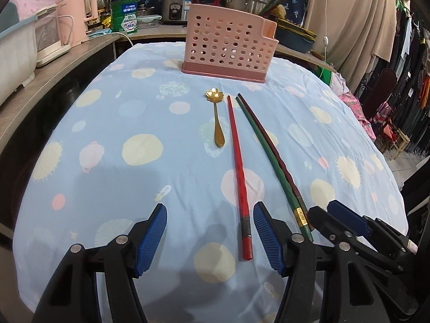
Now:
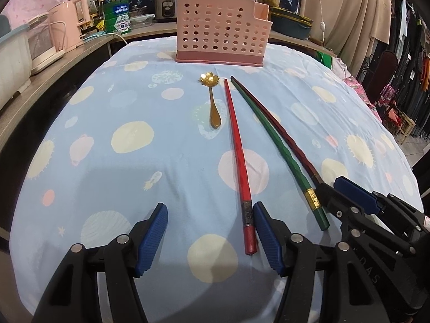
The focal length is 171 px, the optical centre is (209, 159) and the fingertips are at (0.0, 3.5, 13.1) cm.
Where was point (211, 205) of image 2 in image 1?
[214, 218]
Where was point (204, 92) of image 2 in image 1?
[209, 108]
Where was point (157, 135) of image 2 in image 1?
[166, 150]
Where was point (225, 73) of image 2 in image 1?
[229, 89]
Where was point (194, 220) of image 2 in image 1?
[199, 231]
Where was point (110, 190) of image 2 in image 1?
[123, 200]
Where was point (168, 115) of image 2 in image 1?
[176, 130]
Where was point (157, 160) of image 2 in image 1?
[167, 174]
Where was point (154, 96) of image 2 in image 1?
[162, 109]
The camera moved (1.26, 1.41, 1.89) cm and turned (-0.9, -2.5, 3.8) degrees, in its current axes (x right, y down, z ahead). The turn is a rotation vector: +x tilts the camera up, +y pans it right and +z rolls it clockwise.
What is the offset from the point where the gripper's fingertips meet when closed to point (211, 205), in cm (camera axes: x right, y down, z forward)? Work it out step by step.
Same point in image 1: (214, 218)
Lens distortion: small
With the camera's turn undone = (214, 218) rotated by (0.9, 2.5, -3.8) degrees = (225, 214)
Disparity in x = 225 - 211 = 14 px
Pixels from centre = 225 - 209 = 16 px
Depth = (focal length * move right - pixels from centre * move ahead) / disparity = (171 * 1.26 - 16 * 1.89) / 14 = (215.46 - 30.24) / 14 = 185.22 / 14 = 13.2 cm
Right of the camera = (x - centre x) * depth / focal length = (211 - 209) * 13.2 / 171 = 0.2 cm
Down from the camera = (y - centre y) * depth / focal length = (205 - 159) * 13.2 / 171 = 3.6 cm
Offset = (right, down, depth) - fingertips = (0.2, 3.6, 13.2) - (0.0, 3.5, 13.1) = (0.2, 0.1, 0.1) cm
Between the fingers? yes
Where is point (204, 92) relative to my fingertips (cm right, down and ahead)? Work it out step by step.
Same point in image 1: (209, 108)
Lens distortion: too large to triangulate
Estimated depth ~ 22.1 cm
Right of the camera ~ -0.7 cm
Down from the camera ~ -9.2 cm
Offset = (right, down, depth) - fingertips = (-0.7, -9.2, 22.1) - (0.0, 3.5, 13.1) = (-0.7, -12.7, 9.0) cm
Between the fingers? no
